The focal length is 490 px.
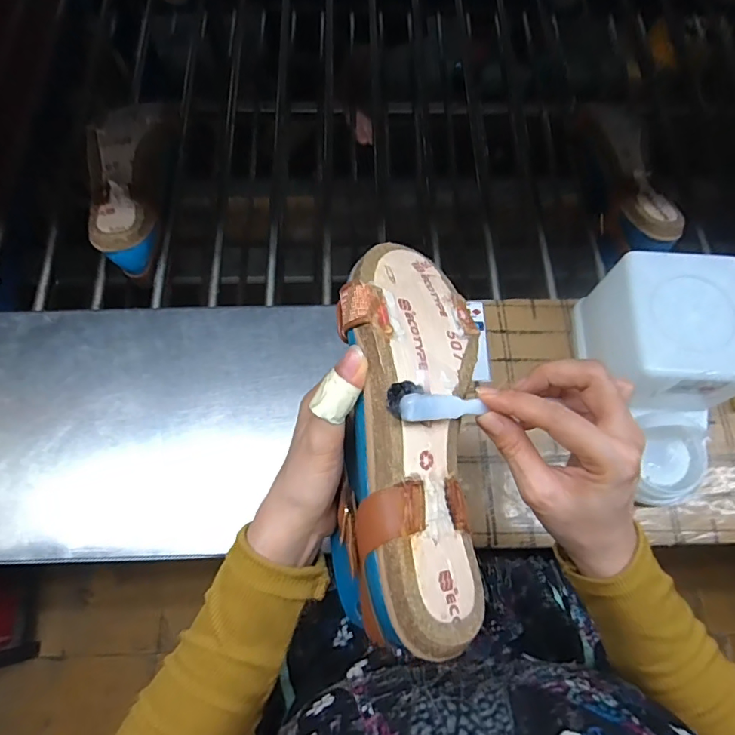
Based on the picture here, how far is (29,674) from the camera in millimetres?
1060

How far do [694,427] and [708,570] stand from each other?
0.981 metres

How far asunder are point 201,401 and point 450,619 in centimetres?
30.8

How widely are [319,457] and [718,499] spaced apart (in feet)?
1.244

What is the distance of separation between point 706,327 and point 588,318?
0.101 metres

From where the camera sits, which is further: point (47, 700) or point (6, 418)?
point (47, 700)

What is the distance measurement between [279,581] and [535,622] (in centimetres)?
25.8

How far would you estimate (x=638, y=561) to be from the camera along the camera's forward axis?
0.953 ft

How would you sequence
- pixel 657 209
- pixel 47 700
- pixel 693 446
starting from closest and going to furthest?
pixel 693 446 → pixel 657 209 → pixel 47 700

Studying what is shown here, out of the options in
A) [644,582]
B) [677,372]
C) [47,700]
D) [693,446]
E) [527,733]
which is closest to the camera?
[527,733]

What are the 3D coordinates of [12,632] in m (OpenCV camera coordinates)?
(-0.747, 0.558, 1.023)

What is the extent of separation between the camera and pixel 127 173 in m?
0.541

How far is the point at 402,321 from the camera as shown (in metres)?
0.276

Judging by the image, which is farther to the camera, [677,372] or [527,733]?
[677,372]

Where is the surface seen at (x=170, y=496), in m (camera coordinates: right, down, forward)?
(-0.175, 0.114, 0.432)

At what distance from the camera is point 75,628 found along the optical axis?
1.103m

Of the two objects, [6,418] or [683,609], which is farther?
[6,418]

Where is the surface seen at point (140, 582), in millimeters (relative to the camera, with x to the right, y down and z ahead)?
(-526, 498, 1127)

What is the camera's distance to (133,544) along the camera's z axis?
0.416m

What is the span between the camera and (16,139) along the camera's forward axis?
0.637 meters

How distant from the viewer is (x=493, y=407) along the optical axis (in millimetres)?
268

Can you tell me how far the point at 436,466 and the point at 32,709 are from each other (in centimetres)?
129.6

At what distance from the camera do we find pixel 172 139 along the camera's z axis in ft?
1.963
